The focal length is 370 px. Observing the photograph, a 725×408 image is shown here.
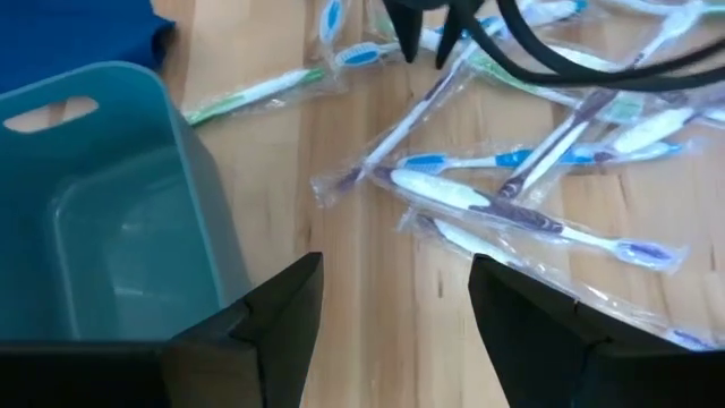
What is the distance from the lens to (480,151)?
24.7cm

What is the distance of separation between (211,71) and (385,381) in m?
0.245

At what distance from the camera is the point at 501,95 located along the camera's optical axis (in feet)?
0.836

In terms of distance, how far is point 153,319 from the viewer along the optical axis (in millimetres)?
231

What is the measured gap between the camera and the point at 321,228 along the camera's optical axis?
241 millimetres

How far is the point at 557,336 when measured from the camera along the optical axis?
6.5 cm

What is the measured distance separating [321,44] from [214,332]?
252 millimetres

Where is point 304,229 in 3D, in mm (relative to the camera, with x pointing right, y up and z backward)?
(-38, -16, -242)

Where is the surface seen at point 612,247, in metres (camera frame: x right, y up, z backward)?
(0.155, -0.027, -0.227)

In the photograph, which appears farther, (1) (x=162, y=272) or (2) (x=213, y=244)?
(1) (x=162, y=272)

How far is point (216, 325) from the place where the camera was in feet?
0.207

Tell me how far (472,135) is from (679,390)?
0.221 metres

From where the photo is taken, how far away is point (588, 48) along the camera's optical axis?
0.849 feet

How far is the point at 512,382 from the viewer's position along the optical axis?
0.081 meters

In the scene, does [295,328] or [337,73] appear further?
[337,73]

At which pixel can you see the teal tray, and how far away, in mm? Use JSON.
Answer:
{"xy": [102, 84], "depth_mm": 194}

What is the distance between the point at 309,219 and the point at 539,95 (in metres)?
0.179
